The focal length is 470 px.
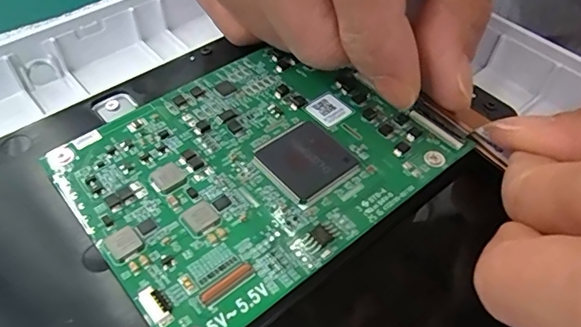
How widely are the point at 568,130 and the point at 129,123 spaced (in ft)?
0.365

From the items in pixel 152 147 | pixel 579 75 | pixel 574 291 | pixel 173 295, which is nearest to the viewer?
pixel 574 291

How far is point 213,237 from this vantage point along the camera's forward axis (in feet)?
0.349

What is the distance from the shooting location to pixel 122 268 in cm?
10.0

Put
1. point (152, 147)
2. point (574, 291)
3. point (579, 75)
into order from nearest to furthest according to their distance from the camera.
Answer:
point (574, 291) < point (152, 147) < point (579, 75)

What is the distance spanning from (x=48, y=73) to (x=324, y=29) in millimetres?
93

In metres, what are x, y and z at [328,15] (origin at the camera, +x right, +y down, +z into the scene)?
(0.009, -0.037, 0.119)

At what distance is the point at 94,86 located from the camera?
16.6 cm

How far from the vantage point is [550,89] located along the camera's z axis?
152 mm

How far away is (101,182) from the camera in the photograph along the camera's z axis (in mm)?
115

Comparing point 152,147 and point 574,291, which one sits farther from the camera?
point 152,147

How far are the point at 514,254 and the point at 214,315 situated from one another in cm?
5.8

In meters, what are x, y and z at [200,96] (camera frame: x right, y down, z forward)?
(-0.027, -0.019, 0.135)

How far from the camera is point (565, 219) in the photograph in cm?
8.7

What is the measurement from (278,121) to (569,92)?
0.300 feet

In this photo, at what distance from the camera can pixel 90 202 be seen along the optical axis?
111 millimetres

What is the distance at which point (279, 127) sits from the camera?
130 mm

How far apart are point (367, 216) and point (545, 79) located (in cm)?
8.3

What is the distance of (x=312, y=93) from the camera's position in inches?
5.51

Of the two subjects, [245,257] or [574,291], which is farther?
[245,257]

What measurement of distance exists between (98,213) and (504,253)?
0.088m

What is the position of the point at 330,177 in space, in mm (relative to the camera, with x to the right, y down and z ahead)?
(10, 4, 119)

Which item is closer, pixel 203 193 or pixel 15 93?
pixel 203 193
